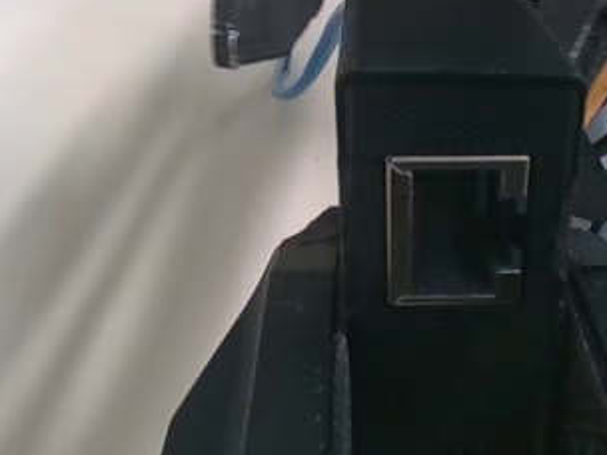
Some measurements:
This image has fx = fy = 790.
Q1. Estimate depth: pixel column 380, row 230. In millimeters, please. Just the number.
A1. 71

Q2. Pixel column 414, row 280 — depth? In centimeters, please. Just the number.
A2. 7.2

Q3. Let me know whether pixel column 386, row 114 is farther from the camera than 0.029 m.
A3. Yes

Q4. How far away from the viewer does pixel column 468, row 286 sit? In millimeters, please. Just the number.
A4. 72

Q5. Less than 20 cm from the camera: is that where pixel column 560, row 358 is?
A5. Yes

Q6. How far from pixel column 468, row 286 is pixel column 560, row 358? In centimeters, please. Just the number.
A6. 1.2

